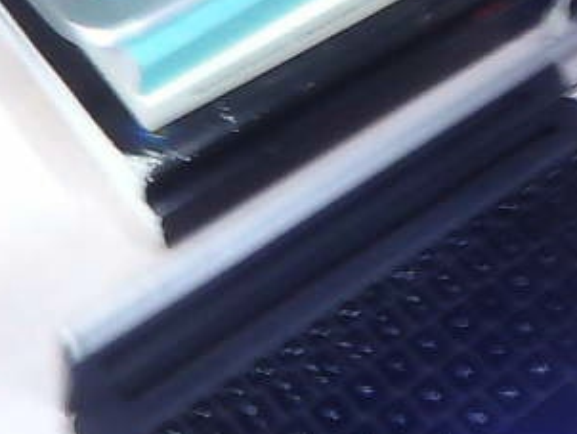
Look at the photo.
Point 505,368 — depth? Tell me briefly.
In camera coordinates, point 505,368 has a depth of 41.1 centimeters.

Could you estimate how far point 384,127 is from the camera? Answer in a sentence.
From where the picture was taken, point 384,127 is about 49.6 centimeters away.

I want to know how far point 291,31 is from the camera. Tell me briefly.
Point 291,31 sits 43.9 centimeters from the camera.

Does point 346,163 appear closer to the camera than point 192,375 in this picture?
No

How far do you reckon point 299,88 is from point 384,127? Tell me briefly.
The distance from point 299,88 to point 384,127 is 6.9 centimeters.

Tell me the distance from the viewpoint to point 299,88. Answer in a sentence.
As far as I can tell, point 299,88 is 44.9 centimeters from the camera.

